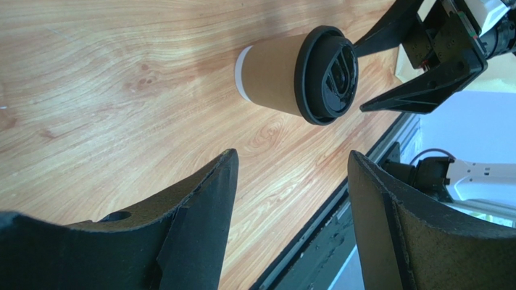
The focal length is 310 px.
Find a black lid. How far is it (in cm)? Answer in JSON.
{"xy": [327, 64], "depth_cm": 25.4}
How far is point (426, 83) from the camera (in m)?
0.30
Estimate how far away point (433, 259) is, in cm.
5.8
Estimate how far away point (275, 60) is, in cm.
27.9
